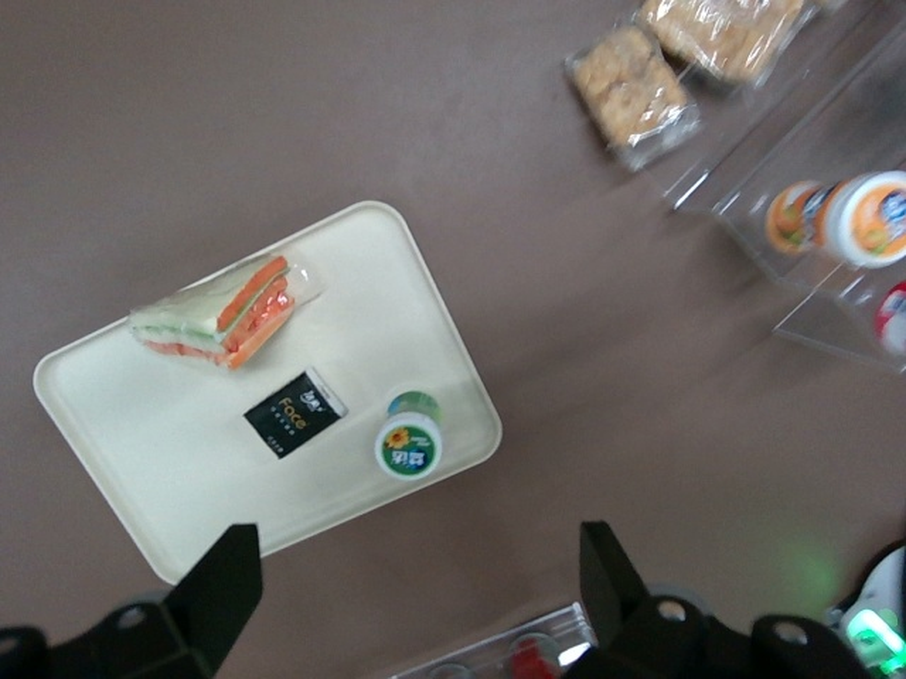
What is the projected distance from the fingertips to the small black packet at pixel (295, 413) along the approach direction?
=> Around 33.0 cm
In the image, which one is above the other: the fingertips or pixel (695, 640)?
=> The fingertips
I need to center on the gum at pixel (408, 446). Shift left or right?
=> Left
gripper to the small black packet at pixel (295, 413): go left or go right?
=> Left
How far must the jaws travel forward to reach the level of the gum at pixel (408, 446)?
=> Around 28.0 cm
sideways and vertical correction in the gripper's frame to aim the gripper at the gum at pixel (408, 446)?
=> 3.3 cm left, 6.9 cm down
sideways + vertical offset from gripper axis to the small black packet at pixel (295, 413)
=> 13.9 cm left, 5.5 cm down
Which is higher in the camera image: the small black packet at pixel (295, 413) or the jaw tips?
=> The small black packet at pixel (295, 413)
